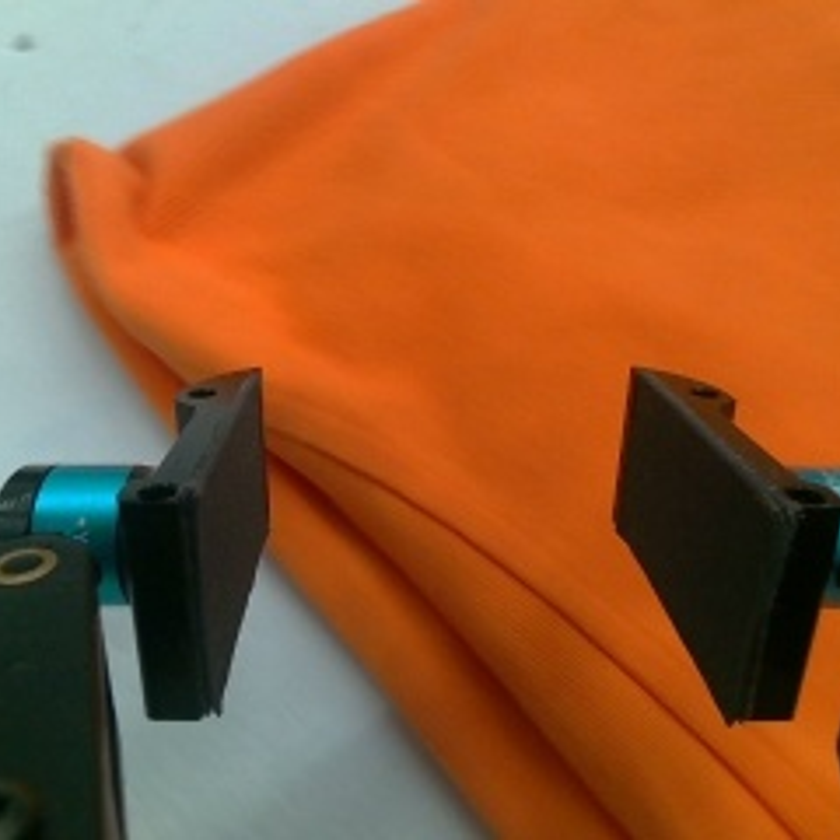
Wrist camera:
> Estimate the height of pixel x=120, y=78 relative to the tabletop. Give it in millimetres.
0mm.
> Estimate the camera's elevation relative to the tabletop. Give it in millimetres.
136mm.
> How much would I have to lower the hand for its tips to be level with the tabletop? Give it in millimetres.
34mm.
